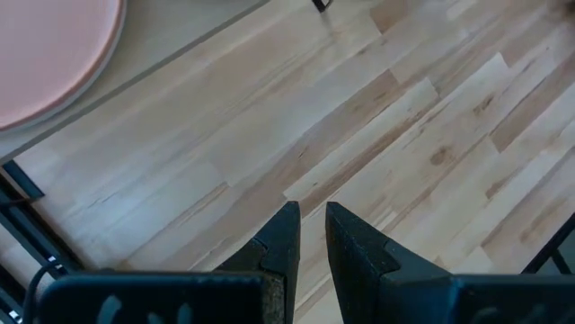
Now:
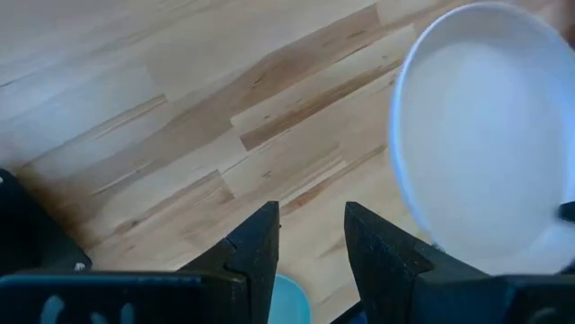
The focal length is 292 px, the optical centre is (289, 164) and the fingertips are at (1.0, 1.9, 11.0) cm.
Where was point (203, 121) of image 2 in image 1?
[261, 198]
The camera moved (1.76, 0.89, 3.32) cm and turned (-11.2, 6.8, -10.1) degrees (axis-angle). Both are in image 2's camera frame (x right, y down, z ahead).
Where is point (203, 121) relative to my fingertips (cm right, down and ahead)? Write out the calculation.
Same point in image 1: (261, 198)
Lens distortion: small
Without the rotation = (261, 198) rotated by (11.2, -6.8, 10.1) degrees = (225, 132)
Disparity in x = 225 - 203 = 22 px
Pixels from centre = 225 - 289 = -64 px
Depth = (focal length · move right - pixels from centre · move ahead) / disparity = (292 · 1.76 - (-64) · 3.32) / 22 = (513.92 - (-212.48)) / 22 = 726.4 / 22 = 33.0 cm
Right of the camera = (x - centre x) · depth / focal length = (203 - 289) · 33.0 / 292 = -9.7 cm
Down from the camera = (y - centre y) · depth / focal length = (121 - 164) · 33.0 / 292 = -4.9 cm
From the fingertips = (right, down, depth) - fingertips = (-9.7, -4.9, 33.0) - (1.0, 1.9, 11.0) = (-10.7, -6.8, 22.0) cm
Is that point where the fingertips would close? no
